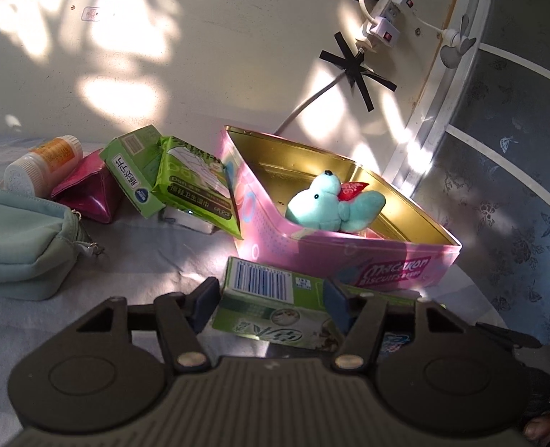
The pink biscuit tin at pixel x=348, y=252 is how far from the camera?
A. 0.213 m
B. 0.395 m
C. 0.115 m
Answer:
A.
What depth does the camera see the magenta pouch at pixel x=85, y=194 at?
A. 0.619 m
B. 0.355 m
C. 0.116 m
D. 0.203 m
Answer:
D.
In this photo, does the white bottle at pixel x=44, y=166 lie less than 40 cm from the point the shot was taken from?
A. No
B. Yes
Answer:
B.
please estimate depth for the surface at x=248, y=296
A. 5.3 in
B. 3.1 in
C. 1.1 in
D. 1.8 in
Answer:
A.
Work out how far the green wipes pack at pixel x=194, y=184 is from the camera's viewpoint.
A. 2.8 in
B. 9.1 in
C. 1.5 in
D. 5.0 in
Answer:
B.
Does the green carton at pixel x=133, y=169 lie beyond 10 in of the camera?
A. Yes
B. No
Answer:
B.
